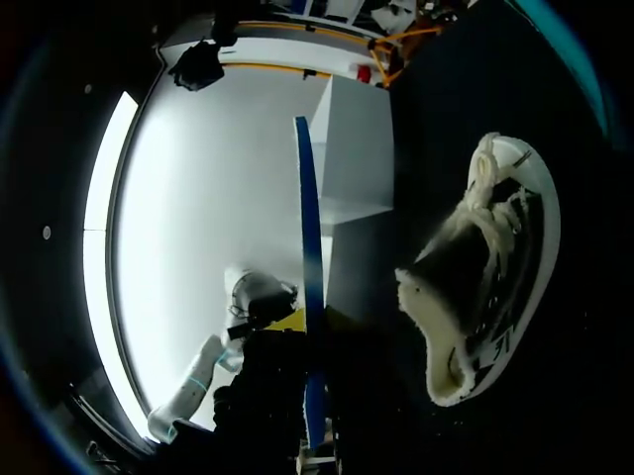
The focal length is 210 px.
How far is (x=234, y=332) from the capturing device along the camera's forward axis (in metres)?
0.232

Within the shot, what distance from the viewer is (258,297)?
27.6 cm

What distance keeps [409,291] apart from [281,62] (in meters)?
2.356

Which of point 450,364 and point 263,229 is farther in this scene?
point 263,229

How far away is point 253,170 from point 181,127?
2.721ft

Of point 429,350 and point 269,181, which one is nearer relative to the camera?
point 429,350

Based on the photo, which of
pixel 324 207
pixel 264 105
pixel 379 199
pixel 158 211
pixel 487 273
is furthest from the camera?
pixel 264 105

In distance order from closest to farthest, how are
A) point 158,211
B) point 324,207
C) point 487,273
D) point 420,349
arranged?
point 487,273 → point 420,349 → point 324,207 → point 158,211

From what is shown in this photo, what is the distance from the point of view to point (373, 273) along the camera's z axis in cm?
42.4

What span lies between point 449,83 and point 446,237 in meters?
0.259

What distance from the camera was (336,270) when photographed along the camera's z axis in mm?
672

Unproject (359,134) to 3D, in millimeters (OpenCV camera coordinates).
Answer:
(77, -191, 360)

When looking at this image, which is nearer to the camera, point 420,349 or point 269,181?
point 420,349

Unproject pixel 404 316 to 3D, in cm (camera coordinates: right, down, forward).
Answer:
(13.9, 13.2, 30.0)

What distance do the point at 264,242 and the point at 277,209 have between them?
27.2 cm

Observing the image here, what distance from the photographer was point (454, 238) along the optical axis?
0.125m

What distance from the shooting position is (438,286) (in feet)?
0.335

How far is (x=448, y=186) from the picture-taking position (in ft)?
0.771

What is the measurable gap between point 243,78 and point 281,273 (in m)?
1.807

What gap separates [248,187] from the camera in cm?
150.7

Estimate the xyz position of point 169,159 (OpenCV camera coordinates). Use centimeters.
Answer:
(-124.4, -62.7, 135.0)

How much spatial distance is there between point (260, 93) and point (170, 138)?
88.0cm

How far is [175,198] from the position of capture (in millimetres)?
1377
